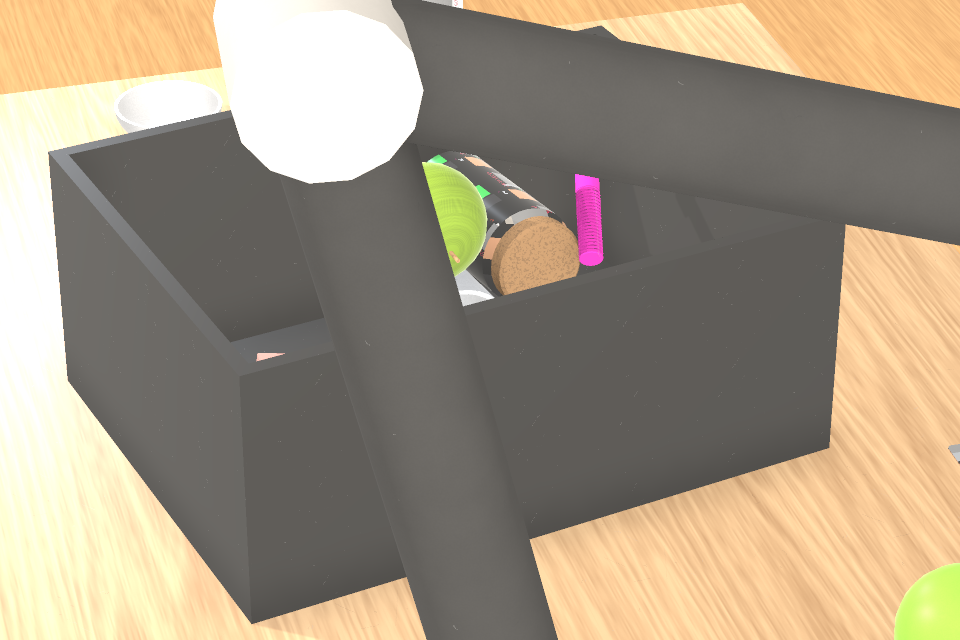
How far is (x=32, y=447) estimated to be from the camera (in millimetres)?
1857

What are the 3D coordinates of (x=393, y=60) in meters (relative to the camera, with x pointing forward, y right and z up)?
(1.086, -0.032, 0.096)

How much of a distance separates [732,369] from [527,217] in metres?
0.171

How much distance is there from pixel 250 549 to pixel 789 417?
1.204 ft

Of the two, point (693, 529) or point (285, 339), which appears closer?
point (693, 529)

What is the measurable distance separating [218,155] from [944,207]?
2.630 feet

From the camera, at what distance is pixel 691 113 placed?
1.136 m

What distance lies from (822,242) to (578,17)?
2315mm

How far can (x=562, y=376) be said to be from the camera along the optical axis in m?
1.722

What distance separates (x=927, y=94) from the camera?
12.632ft

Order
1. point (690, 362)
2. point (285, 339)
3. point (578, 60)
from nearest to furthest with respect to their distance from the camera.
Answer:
point (578, 60) → point (690, 362) → point (285, 339)

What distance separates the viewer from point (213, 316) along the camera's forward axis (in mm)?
1945

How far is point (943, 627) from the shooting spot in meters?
1.593

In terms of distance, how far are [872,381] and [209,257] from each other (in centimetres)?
44.4

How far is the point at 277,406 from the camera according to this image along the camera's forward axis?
1.632 m

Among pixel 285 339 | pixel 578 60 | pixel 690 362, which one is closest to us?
pixel 578 60

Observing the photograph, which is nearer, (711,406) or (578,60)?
(578,60)

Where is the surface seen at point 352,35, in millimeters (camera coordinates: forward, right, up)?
(1078, -47, 105)

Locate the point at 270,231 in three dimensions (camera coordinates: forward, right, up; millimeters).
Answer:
(1934, -139, 59)

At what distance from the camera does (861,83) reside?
3878 millimetres

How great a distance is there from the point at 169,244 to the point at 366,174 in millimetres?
795

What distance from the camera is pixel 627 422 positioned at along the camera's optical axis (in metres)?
1.764

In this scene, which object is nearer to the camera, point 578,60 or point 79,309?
point 578,60
